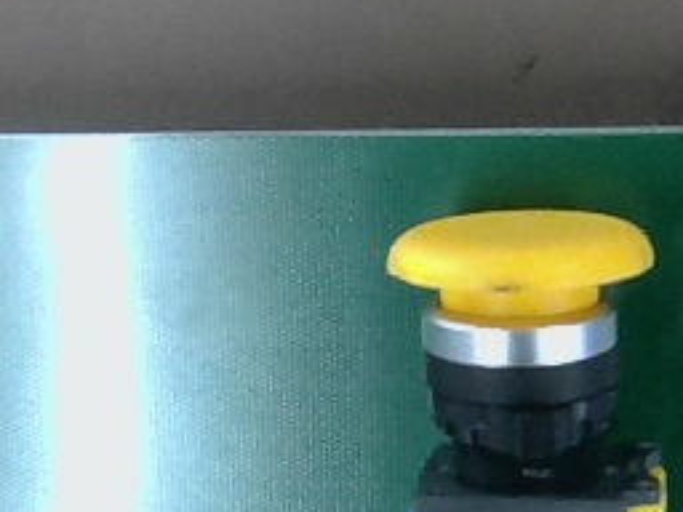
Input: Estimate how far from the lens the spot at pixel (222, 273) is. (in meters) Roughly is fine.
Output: 0.22
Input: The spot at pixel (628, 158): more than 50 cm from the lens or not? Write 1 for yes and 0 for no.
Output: 0
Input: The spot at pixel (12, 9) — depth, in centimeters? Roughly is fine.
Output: 30
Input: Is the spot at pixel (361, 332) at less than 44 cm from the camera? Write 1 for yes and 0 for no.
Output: 1
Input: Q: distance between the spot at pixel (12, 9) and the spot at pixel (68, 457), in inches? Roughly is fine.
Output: 5
